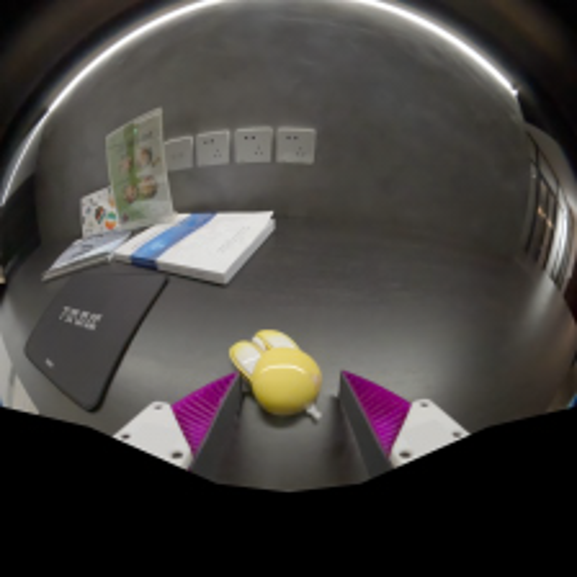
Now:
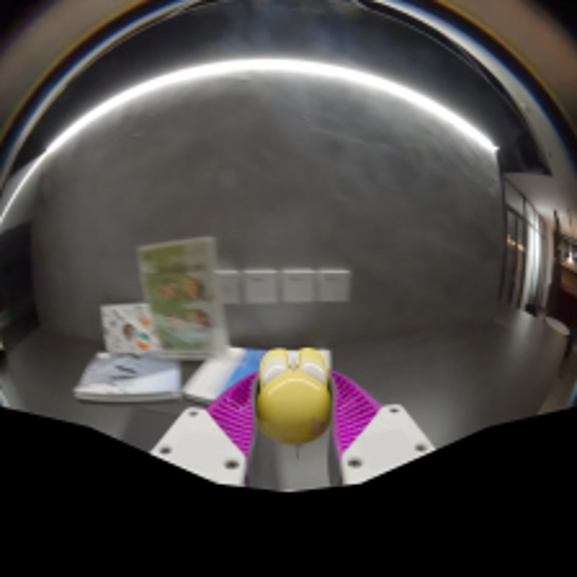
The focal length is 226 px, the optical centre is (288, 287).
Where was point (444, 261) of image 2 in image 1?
[449, 150]
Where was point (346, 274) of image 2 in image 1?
[310, 133]
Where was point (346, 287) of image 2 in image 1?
[310, 147]
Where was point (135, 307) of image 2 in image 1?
[106, 191]
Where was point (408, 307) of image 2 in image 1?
[398, 190]
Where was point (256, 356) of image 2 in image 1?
[197, 219]
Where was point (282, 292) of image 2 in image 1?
[235, 152]
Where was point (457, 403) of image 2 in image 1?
[440, 320]
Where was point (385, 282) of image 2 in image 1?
[364, 150]
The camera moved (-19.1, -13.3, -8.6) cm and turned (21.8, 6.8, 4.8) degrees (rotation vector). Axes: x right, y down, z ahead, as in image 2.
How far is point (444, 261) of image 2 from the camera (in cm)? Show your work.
Same point in image 1: (449, 150)
Lens distortion: too large to triangulate
Depth ~ 65.9 cm
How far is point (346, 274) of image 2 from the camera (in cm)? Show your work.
Same point in image 1: (310, 133)
Lens distortion: too large to triangulate
Depth ~ 62.2 cm
